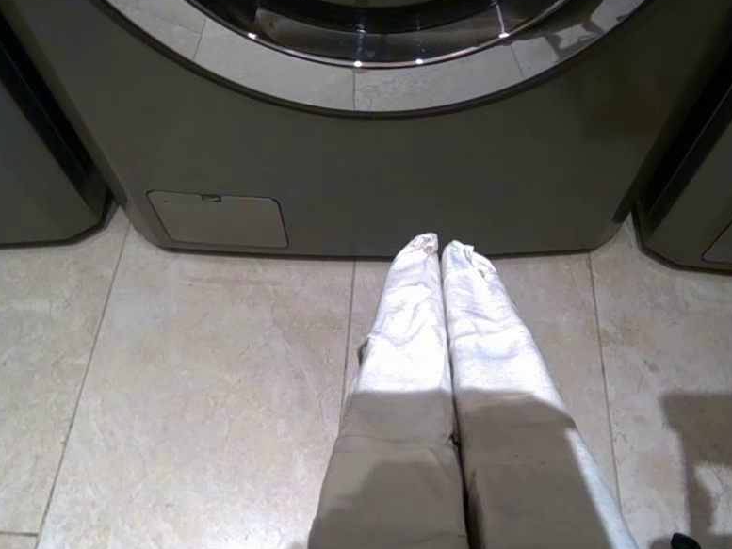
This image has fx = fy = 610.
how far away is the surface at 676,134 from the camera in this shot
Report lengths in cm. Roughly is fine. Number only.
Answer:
74
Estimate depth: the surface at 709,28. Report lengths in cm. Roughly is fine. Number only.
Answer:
55
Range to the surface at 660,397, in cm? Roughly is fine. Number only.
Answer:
77
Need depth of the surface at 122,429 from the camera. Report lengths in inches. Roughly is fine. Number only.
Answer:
31
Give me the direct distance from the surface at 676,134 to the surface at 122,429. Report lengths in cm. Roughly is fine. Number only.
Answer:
77
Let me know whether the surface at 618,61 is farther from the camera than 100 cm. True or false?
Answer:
False
